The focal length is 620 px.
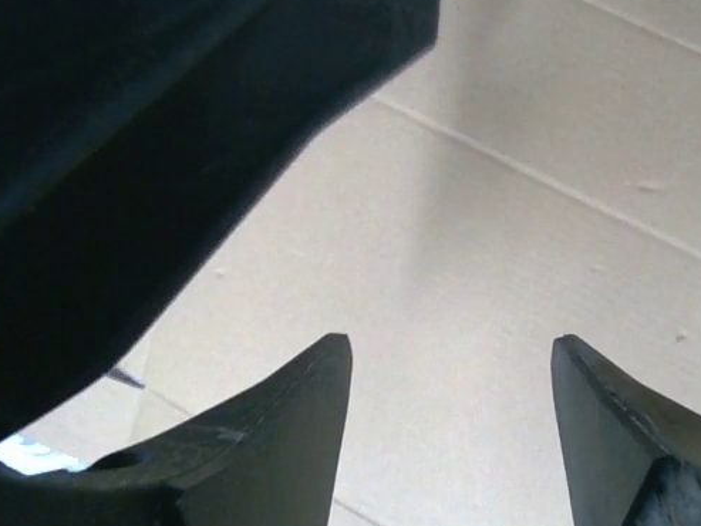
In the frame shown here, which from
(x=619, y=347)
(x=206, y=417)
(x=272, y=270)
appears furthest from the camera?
(x=272, y=270)

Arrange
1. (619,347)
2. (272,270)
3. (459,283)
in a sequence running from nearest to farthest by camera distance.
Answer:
(619,347) < (459,283) < (272,270)

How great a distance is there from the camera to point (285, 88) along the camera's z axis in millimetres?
75

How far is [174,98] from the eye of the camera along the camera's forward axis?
0.065m

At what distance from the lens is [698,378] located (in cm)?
21.0

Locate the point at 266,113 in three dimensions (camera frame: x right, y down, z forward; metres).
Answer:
(-0.010, -0.018, 0.076)

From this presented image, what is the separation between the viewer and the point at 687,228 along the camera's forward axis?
198 mm

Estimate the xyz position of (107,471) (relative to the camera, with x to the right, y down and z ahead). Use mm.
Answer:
(-27, 23, 74)

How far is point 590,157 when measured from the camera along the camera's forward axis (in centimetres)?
20.6

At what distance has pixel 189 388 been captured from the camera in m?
0.316

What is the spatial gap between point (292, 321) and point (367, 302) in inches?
1.52

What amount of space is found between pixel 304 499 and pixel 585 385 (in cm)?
5.4

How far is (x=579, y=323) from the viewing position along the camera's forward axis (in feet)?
0.734

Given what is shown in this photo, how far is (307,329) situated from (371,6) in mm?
211

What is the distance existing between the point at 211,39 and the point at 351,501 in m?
0.268

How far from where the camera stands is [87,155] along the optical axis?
0.063 m

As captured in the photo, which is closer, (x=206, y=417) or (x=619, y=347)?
(x=206, y=417)

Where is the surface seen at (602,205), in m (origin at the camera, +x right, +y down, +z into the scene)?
(0.090, -0.021, 0.209)

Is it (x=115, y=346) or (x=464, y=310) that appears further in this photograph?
(x=464, y=310)

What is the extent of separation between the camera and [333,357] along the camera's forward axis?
13.2 centimetres

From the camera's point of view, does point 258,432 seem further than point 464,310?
No

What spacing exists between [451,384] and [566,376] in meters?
0.130
